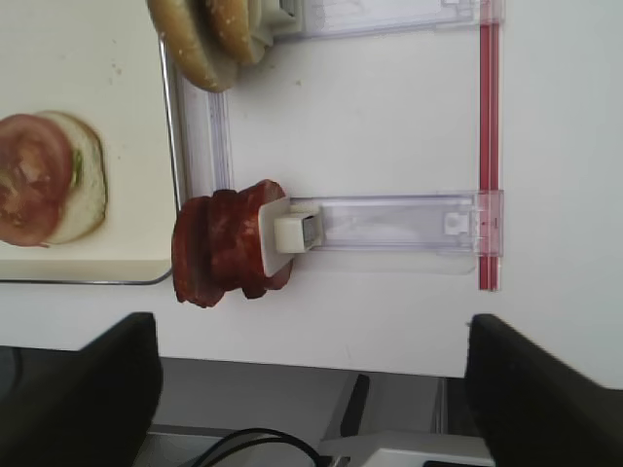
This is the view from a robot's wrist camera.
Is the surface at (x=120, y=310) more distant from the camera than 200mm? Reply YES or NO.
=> YES
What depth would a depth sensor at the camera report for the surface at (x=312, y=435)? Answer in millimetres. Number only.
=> 543
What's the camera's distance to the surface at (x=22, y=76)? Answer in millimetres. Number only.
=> 329
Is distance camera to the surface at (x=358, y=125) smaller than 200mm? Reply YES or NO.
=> NO
